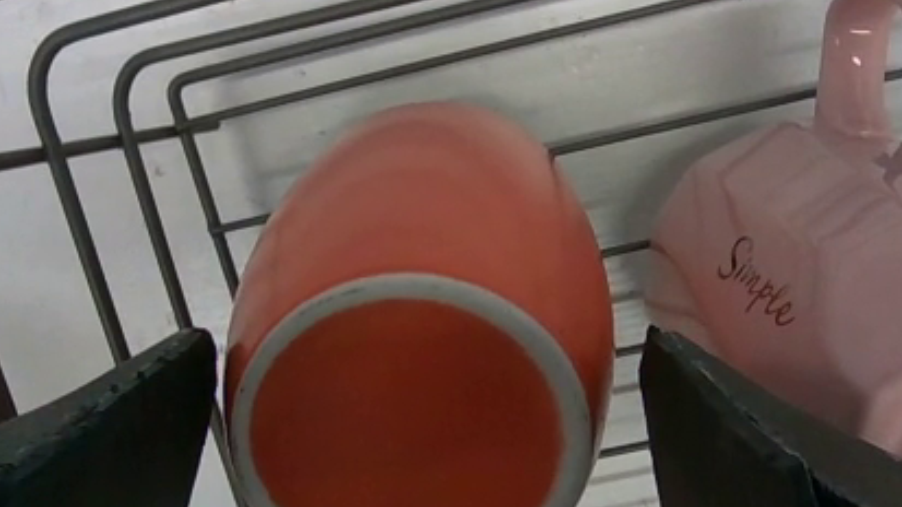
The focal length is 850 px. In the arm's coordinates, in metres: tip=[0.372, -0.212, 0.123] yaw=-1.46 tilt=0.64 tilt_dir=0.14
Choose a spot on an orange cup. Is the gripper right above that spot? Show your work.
Orange cup: at (422, 339)
Where the gripper would land: (421, 394)
Offset right in the image ≈ 0.002 m
Offset up in the image ≈ 0.015 m
Image right, in the arm's axes = (cos(yaw), sin(yaw)) = (cos(-1.46), sin(-1.46)) = (0.111, -0.994)
Image up, in the arm's axes = (-sin(yaw), cos(yaw)) = (0.994, 0.111)
Move = offset right · image right + offset up · image up = 0.002 · (0.111, -0.994) + 0.015 · (0.994, 0.111) = (0.015, 0.000) m
New position = tip + move = (0.372, -0.212) + (0.015, 0.000) = (0.387, -0.212) m
Distance to move = √(0.015² + 0.000²) = 0.015 m
Lined up (within 0.02 m)? 0.015 < 0.02, so yes
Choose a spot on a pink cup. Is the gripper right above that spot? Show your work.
Pink cup: at (898, 289)
Where the gripper would land: (421, 394)
Offset right in the image ≈ 0.078 m
Offset up in the image ≈ 0.022 m
Image right, in the arm's axes = (cos(yaw), sin(yaw)) = (cos(-1.46), sin(-1.46)) = (0.111, -0.994)
Image up, in the arm's axes = (-sin(yaw), cos(yaw)) = (0.994, 0.111)
Move = offset right · image right + offset up · image up = 0.078 · (0.111, -0.994) + 0.022 · (0.994, 0.111) = (0.031, -0.075) m
New position = tip + move = (0.372, -0.212) + (0.031, -0.075) = (0.403, -0.287) m
Distance to move = √(0.031² + (-0.075)²) = 0.081 m
Lined up (within 0.02 m)? 0.081 ≥ 0.02, so no
